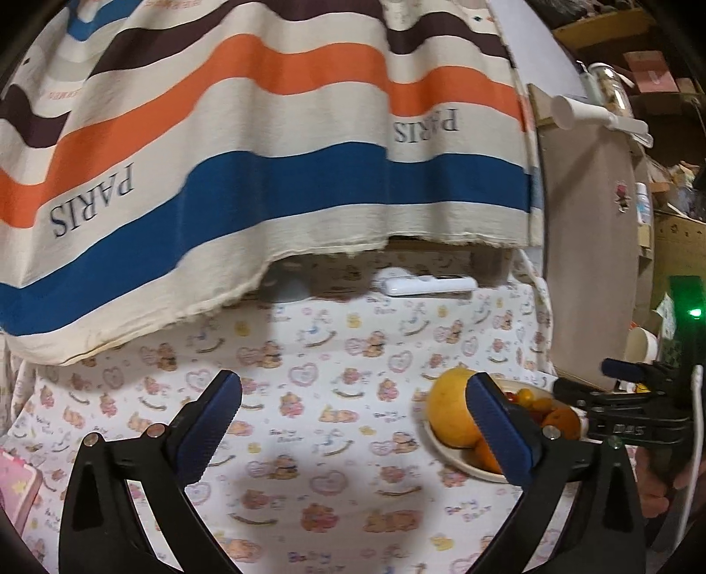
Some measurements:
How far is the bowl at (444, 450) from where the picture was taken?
21.8 cm
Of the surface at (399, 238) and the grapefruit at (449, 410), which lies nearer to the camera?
the grapefruit at (449, 410)
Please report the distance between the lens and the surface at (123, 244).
18.8 cm
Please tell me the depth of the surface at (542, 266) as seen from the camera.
43.8 cm
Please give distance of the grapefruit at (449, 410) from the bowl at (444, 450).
4.1 cm
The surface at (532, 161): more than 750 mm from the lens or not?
no
